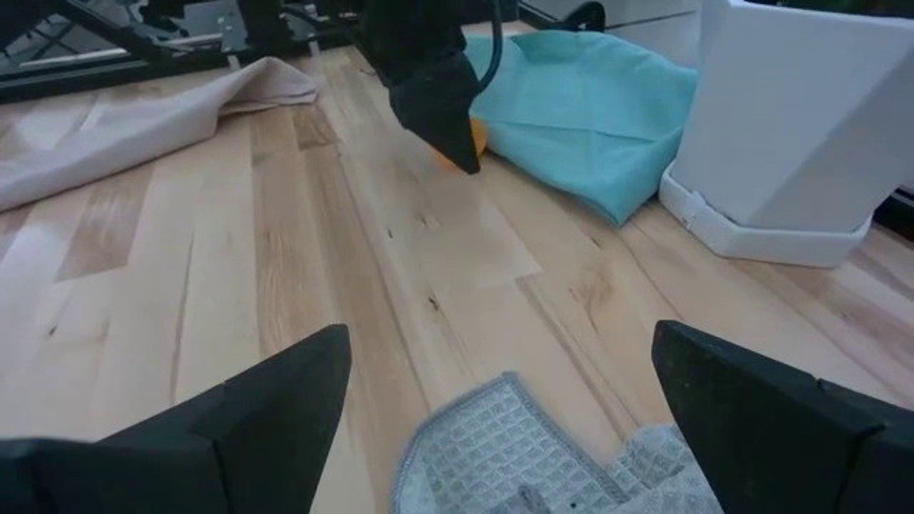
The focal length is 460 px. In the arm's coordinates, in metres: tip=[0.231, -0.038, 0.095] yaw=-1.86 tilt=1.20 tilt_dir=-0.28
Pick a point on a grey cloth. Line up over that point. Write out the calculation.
Grey cloth: pixel (493, 461)
Spot straight below the gripper: (492, 504)
Error right in the image ≈ 0.001 m
Error up in the image ≈ 0.018 m
Image right, in the arm's axes = (cos(yaw), sin(yaw)) = (cos(-1.86), sin(-1.86)) = (-0.285, -0.958)
Image up, in the arm's axes = (-sin(yaw), cos(yaw)) = (0.958, -0.285)
Move = error right * image right + error up * image up = 0.001 * (-0.285, -0.958) + 0.018 * (0.958, -0.285) = (0.017, -0.006) m
New position = tip + move = (0.231, -0.038) + (0.017, -0.006) = (0.248, -0.044) m
Length of the move = sqrt(0.017^2 + (-0.006)^2) = 0.018 m
Lined up already (within 0.02 m)? 0.018 < 0.02, so yes
